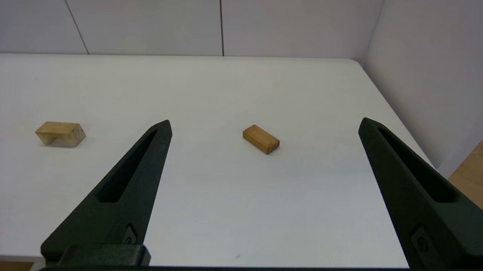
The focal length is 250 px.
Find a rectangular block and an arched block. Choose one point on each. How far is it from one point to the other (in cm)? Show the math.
Rectangular block: at (260, 139), depth ≈ 39.6 cm
Arched block: at (60, 133), depth ≈ 40.2 cm
Offset across the image ≈ 33.8 cm
Depth offset = 40.2 − 39.6 = 0.6 cm
Straight-line distance = √(offset across the image² + depth offset²) = √(33.8² + 0.6²) = 33.8 cm
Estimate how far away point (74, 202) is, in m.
0.332
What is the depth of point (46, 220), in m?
0.310
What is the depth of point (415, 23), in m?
0.458
